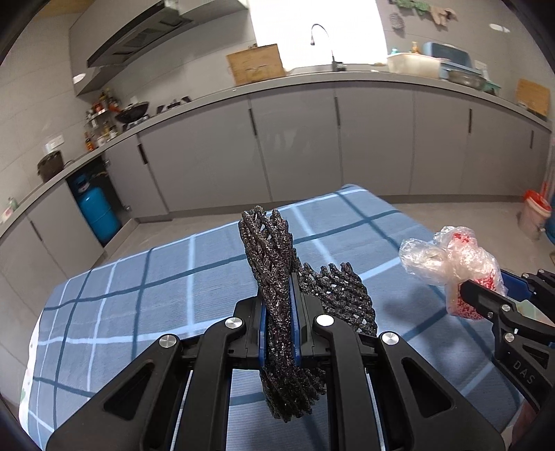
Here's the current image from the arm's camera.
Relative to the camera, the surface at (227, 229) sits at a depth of 39.8 centimetres.
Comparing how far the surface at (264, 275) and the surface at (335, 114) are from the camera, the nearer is the surface at (264, 275).
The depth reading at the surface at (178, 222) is 150.0 centimetres.
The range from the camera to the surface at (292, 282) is 10.4 centimetres.
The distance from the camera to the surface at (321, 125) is 96.1 centimetres.
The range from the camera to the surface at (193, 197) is 135.9 centimetres.
